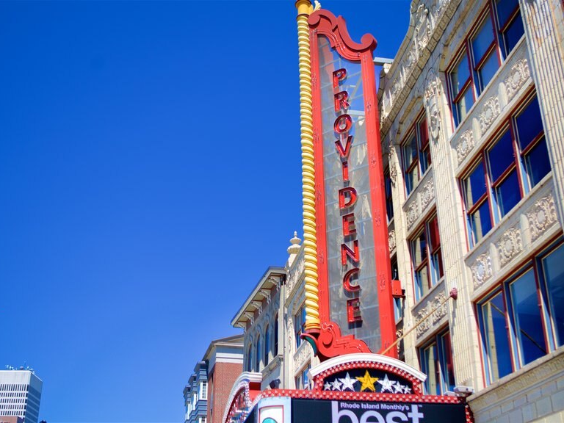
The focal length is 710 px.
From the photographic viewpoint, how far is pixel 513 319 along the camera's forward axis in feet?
51.2

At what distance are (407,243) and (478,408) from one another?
7292 mm

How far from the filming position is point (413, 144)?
2298cm

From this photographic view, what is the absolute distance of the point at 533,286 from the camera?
1487 cm

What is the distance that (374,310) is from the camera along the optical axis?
68.2 feet

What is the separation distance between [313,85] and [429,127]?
234 inches

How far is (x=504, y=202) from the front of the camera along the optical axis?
16644 mm

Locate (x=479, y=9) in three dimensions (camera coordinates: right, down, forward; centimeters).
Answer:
(506, -515, 1838)

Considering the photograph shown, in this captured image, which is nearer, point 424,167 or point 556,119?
point 556,119

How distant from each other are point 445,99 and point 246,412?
33.6 ft

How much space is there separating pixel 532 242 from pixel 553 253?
62 centimetres

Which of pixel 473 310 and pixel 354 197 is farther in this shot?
pixel 354 197

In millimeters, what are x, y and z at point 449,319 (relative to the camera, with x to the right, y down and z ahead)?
(4263, 2746, 18324)

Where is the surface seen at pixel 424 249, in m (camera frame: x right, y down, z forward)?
(4.22, 1.12, 21.29)

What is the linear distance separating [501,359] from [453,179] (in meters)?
5.11

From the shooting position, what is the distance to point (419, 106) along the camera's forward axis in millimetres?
22294

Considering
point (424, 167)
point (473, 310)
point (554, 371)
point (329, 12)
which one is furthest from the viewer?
point (329, 12)

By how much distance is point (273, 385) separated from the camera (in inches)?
830

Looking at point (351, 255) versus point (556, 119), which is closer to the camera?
point (556, 119)

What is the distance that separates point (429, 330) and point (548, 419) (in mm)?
6492

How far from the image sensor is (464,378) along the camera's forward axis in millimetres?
16902

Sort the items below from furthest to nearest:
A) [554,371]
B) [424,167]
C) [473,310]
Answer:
1. [424,167]
2. [473,310]
3. [554,371]

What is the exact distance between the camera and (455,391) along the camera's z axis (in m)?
16.3
